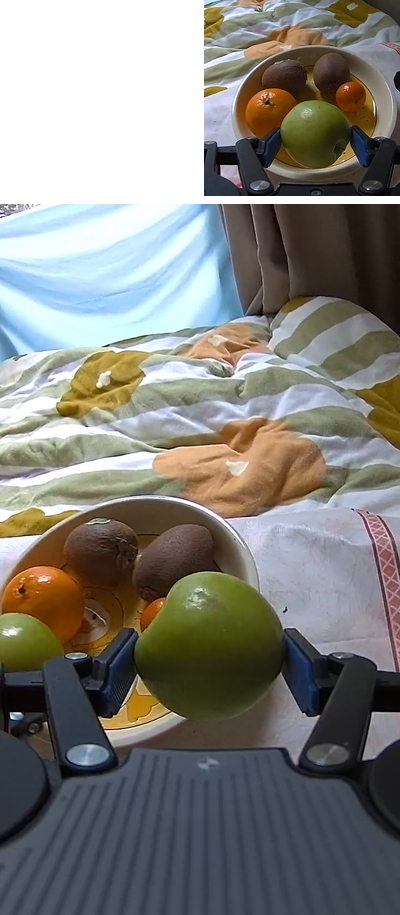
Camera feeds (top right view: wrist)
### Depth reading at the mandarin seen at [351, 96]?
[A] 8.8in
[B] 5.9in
[A] 8.8in

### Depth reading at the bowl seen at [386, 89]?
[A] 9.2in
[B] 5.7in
[A] 9.2in

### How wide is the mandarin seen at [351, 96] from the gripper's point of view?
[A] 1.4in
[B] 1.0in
[A] 1.4in

